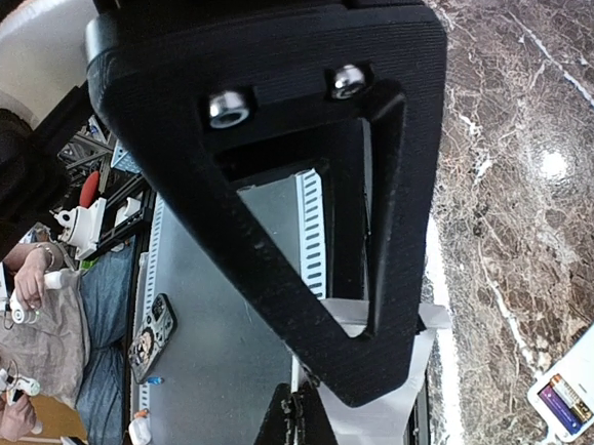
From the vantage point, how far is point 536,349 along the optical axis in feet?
0.684

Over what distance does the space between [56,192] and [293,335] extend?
0.078 m

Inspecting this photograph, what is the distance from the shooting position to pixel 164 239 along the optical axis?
595 mm

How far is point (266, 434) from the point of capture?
0.067m

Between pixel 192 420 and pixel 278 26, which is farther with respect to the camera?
pixel 192 420

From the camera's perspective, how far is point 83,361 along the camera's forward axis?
0.751 metres

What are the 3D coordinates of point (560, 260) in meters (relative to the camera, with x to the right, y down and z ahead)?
(0.200, 0.030, 0.215)

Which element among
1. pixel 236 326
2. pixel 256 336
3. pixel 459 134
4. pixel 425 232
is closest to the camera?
pixel 425 232

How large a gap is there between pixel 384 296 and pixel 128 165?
0.782 m

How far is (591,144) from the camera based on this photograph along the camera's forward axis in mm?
215

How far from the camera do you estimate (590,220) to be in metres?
0.205

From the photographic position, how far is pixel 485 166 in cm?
27.7

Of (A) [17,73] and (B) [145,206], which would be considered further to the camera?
(B) [145,206]

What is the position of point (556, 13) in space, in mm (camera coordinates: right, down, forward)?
(271, -216, 251)

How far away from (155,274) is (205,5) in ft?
1.970

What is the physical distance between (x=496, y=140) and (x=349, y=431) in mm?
278

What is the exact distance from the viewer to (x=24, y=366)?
2.080 ft

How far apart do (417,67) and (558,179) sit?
25.8cm

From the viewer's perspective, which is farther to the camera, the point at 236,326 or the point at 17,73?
the point at 236,326

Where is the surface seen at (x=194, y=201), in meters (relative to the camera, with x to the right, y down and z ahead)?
(-0.016, -0.003, 0.052)

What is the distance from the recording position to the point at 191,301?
0.491 m

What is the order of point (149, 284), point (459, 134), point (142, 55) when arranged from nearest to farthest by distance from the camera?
point (142, 55) → point (459, 134) → point (149, 284)

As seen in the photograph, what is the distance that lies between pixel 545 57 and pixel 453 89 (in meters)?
0.104
